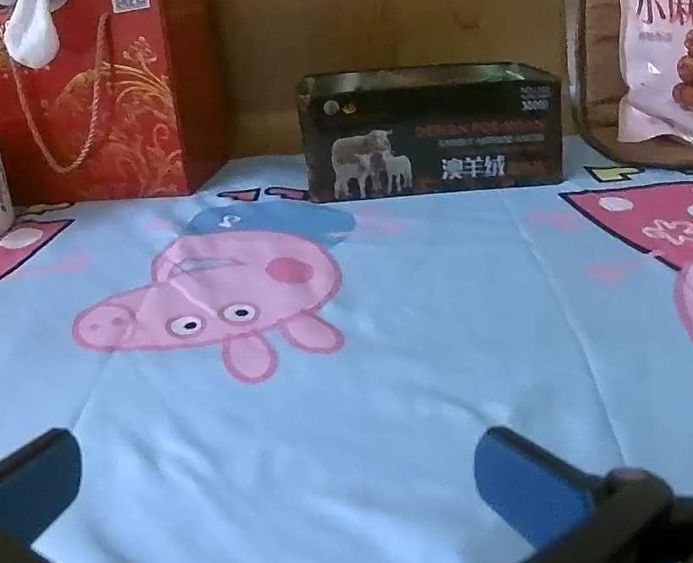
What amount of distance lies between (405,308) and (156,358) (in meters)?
0.13

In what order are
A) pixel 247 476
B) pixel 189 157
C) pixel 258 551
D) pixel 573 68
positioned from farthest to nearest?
pixel 573 68
pixel 189 157
pixel 247 476
pixel 258 551

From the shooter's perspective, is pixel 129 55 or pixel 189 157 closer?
pixel 129 55

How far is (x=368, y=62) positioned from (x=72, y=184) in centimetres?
30.9

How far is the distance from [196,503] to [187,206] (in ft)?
1.03

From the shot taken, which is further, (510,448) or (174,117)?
(174,117)

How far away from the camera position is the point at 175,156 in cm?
51.4

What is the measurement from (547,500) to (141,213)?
44.0 cm

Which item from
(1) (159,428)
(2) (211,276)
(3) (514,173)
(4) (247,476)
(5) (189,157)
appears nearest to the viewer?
(4) (247,476)

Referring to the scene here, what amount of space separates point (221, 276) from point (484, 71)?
31.6 cm

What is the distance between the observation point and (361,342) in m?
0.31

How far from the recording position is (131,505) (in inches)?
8.88

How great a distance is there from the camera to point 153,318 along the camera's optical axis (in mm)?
345

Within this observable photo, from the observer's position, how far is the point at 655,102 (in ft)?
1.75

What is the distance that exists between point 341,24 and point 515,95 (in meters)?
0.21

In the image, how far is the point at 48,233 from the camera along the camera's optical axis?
47.2cm

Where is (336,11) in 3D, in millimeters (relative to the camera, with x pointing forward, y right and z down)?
(570, -5, -261)

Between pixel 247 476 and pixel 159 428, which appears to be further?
pixel 159 428

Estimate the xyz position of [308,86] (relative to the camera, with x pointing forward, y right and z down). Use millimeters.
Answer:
(493, -29, -157)

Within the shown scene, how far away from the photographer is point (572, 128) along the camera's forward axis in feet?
2.03

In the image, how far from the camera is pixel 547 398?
262 mm

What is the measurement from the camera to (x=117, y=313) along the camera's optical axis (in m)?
0.35

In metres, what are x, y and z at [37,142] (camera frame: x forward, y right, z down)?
(0.516, -0.280, -0.129)
